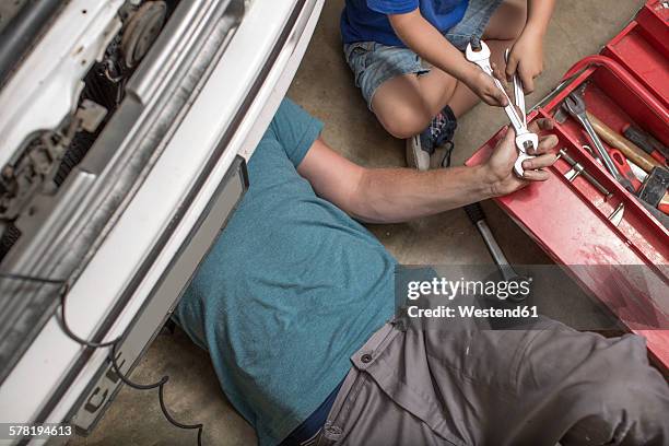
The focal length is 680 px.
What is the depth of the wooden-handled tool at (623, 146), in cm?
149.9
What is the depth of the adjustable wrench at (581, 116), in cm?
147.8
